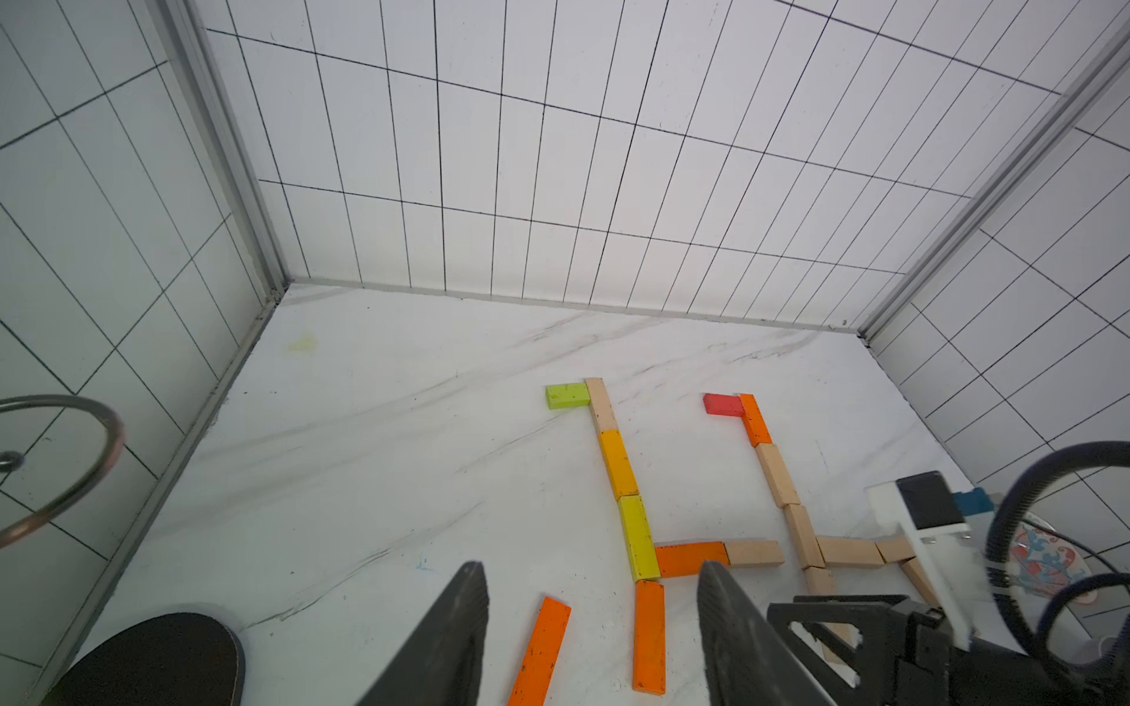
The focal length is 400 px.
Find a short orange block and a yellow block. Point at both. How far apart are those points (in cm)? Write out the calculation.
Short orange block: at (680, 557), depth ≈ 45.5 cm
Yellow block: at (637, 533), depth ≈ 46.2 cm
Difference across the image ≈ 5.3 cm
Depth difference = 46.2 - 45.5 = 0.7 cm
Distance = √(difference across the image² + depth difference²) = √(5.3² + 0.7²) = 5.3 cm
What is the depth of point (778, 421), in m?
0.650
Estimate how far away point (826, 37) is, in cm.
52.0
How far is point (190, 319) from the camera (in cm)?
47.5
